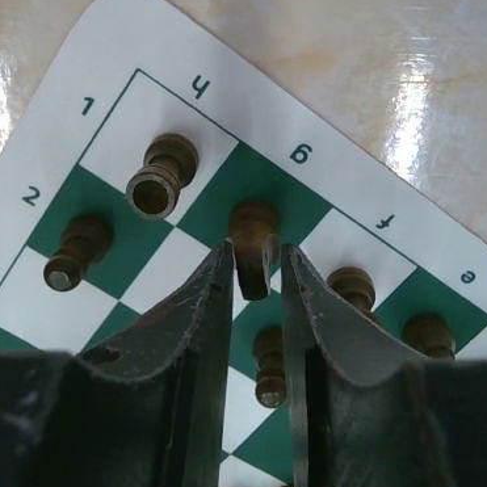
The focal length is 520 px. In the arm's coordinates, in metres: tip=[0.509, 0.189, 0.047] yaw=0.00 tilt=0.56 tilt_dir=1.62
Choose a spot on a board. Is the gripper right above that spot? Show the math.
Board: pixel (133, 29)
Where the gripper would land: (257, 255)
Offset right in the image ≈ -0.038 m
Offset up in the image ≈ 0.061 m
Image right, in the arm's axes = (cos(yaw), sin(yaw)) = (cos(0.00), sin(0.00)) = (1.000, 0.000)
Image up, in the arm's axes = (-sin(yaw), cos(yaw)) = (0.000, 1.000)
Move = offset right × image right + offset up × image up = -0.038 × (1.000, 0.000) + 0.061 × (0.000, 1.000) = (-0.038, 0.061) m
Goal = tip + move = (0.509, 0.189) + (-0.038, 0.061) = (0.471, 0.250) m
Length of the move = √((-0.038)² + 0.061²) = 0.072 m
Lined up (within 0.02 m)? 0.072 ≥ 0.02, so no
